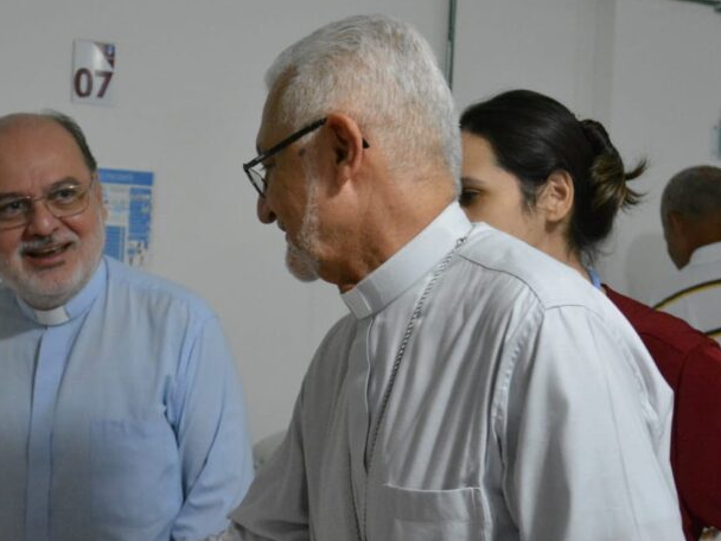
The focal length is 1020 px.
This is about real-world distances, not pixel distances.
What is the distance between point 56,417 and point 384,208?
998 mm

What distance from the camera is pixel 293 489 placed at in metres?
1.25

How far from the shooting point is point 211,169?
2.91 metres

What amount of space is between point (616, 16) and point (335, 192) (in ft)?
9.45

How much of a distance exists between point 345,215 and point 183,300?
923 millimetres

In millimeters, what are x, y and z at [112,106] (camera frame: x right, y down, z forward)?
(-676, -447, 2722)

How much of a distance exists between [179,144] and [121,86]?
0.23m

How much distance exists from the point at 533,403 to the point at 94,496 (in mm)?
1095

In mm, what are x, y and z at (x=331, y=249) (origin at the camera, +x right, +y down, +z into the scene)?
(-30, -22, 1047)

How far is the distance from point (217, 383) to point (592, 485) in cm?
107

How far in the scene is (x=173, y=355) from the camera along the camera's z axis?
5.99 feet

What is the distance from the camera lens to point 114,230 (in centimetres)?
274

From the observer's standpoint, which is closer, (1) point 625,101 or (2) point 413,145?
(2) point 413,145

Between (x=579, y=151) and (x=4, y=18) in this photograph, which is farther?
(x=4, y=18)

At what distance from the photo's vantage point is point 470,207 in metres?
1.49

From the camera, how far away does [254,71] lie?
2.96 meters

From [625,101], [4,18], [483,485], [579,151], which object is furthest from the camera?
[625,101]

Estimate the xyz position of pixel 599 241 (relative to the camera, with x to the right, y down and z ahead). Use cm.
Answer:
(37, -5, 162)

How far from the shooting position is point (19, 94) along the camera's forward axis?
8.49ft

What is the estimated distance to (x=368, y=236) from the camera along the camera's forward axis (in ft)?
3.41

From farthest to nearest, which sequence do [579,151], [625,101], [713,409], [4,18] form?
1. [625,101]
2. [4,18]
3. [579,151]
4. [713,409]

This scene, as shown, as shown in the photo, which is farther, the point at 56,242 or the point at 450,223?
the point at 56,242

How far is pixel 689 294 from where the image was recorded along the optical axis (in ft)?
8.65
